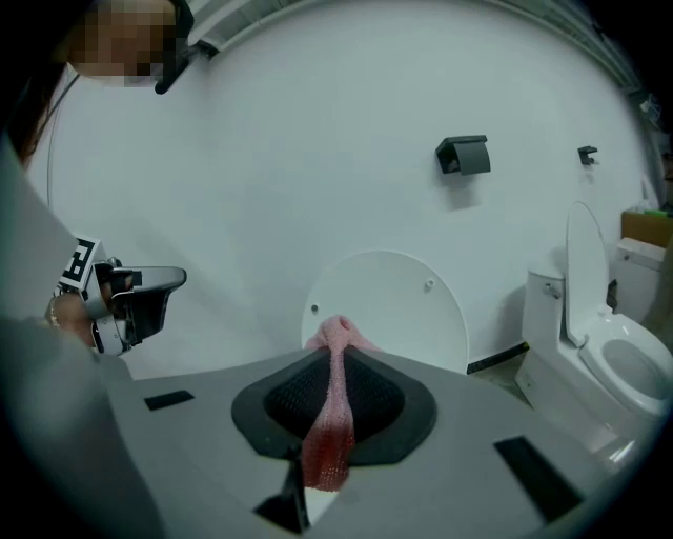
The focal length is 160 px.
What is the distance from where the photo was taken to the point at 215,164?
651 millimetres

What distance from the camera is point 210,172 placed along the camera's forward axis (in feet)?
2.194

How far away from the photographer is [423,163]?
1.581ft

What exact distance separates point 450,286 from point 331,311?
0.521 metres

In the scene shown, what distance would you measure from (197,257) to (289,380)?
2.606ft

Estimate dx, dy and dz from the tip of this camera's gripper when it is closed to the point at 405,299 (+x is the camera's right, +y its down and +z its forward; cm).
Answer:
(14.8, 0.8, 20.6)

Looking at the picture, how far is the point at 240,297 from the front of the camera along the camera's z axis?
746 millimetres

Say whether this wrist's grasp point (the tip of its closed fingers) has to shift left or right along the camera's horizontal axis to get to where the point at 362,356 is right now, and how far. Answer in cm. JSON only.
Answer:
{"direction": "right", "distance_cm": 2.2}

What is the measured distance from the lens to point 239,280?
30.04 inches

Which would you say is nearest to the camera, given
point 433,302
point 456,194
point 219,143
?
point 433,302

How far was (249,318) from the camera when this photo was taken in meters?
0.765

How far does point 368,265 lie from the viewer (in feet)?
1.067

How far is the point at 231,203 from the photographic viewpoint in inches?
27.18

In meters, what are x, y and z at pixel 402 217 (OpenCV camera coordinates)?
(0.241, -0.195, 0.553)

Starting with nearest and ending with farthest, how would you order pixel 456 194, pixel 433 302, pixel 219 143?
1. pixel 433 302
2. pixel 456 194
3. pixel 219 143

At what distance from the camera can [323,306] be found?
34.9cm

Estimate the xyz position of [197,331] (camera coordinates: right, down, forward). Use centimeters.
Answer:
(-56.9, 24.8, 49.9)

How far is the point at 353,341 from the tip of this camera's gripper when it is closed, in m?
0.019

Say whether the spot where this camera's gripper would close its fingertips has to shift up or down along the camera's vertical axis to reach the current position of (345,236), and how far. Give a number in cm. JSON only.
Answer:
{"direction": "up", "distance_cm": 18.5}

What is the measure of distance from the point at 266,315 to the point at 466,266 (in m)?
0.985

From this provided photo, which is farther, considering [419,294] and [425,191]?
[425,191]

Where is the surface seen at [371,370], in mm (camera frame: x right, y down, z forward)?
(18, 52, 73)

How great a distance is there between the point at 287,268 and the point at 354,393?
678mm

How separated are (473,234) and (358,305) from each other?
0.555 metres

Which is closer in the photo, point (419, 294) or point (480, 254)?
point (419, 294)

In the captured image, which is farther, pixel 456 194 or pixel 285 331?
pixel 285 331

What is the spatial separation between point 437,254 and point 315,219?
0.501m
